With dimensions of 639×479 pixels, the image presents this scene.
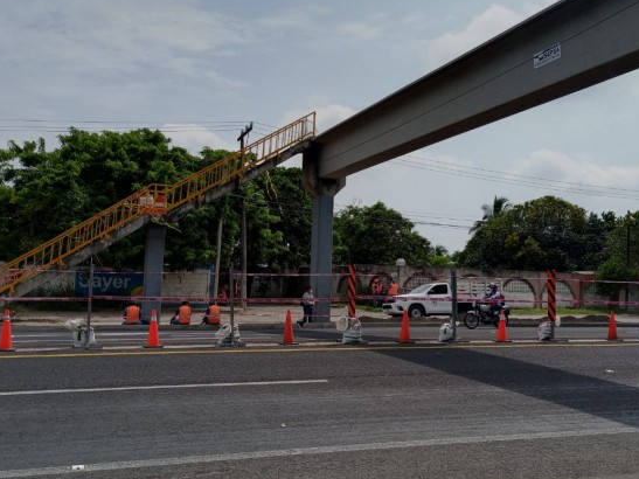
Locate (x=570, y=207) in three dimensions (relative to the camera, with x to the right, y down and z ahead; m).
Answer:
(22.20, -2.86, 59.41)

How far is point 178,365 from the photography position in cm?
1146

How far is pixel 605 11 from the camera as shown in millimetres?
12274

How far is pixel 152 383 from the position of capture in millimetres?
9731

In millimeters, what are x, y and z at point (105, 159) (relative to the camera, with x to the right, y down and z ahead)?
(-9828, -3686, 30794)

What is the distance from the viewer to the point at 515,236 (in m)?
56.1

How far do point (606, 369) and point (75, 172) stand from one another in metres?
23.5

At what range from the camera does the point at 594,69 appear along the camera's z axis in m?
12.6

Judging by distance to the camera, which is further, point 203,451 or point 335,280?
point 335,280

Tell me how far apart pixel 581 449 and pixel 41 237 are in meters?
28.7

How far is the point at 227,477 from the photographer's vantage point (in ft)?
18.7

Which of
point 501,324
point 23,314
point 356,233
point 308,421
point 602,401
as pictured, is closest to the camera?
point 308,421

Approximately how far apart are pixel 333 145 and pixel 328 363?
45.6 feet

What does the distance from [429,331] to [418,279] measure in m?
18.9

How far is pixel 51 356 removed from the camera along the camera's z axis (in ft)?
40.0

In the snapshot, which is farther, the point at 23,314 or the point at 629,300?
the point at 629,300

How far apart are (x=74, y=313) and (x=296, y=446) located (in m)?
24.0

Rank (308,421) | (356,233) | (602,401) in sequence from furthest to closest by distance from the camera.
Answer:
1. (356,233)
2. (602,401)
3. (308,421)

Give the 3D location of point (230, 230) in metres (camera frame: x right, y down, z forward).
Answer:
(-4.49, -0.45, 33.99)

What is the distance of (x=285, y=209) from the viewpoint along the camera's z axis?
42.5 meters

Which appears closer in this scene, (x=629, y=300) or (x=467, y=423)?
(x=467, y=423)

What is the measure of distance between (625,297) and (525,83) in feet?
106

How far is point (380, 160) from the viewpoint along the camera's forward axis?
22179 millimetres
